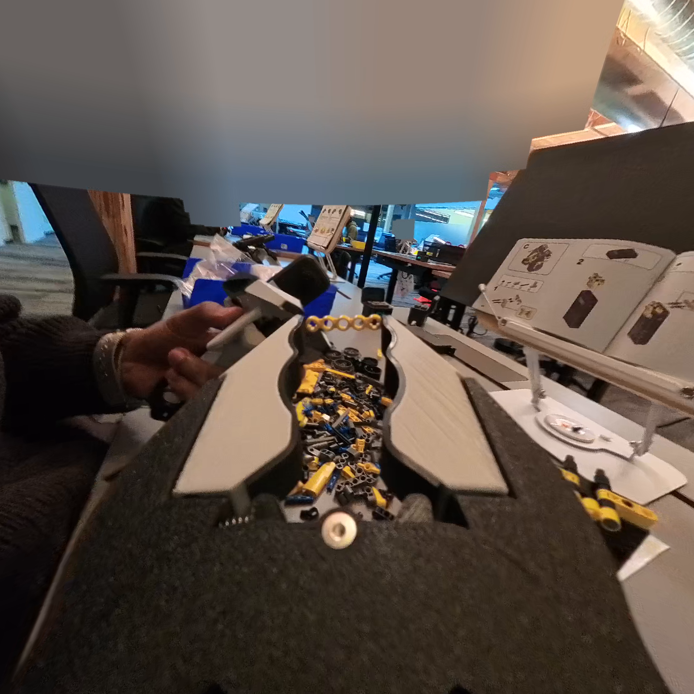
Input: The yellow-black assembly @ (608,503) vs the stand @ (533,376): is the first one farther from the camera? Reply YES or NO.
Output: NO.
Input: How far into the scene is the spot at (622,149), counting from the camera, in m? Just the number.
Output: 0.382
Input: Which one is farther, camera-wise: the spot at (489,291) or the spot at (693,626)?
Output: spot at (489,291)
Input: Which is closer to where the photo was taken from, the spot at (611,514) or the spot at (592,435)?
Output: spot at (611,514)
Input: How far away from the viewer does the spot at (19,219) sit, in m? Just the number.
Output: 3.851
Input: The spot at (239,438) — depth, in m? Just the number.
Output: 0.074
